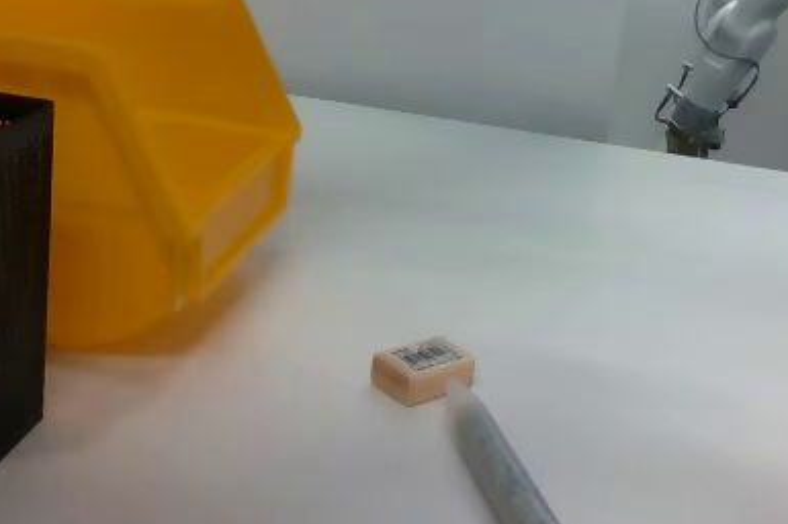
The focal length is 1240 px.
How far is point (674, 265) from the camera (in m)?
0.604
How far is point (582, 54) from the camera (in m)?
0.849
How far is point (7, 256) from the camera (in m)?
0.373
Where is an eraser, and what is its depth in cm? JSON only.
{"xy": [414, 373], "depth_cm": 44.5}
